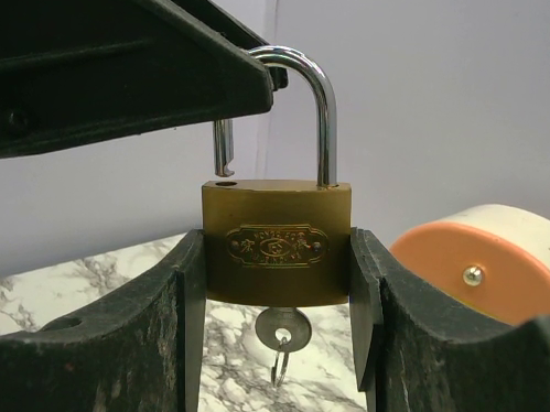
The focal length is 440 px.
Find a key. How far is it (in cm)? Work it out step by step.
Location: (283, 329)
Edge pixels: (270, 348), (311, 336)
Apparent size = √((311 - 270)² + (348 - 336)²) = 43 px
Actual size ≈ 1.5 cm
Depth = focal length · actual size / apparent size = 440 · 1.5 / 43 = 15.3 cm
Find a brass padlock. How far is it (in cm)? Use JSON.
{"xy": [276, 234], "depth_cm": 13.0}
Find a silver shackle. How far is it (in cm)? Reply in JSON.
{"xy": [273, 55], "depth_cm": 13.4}
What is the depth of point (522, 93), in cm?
61.4
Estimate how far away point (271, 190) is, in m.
0.131
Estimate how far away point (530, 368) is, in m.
0.039
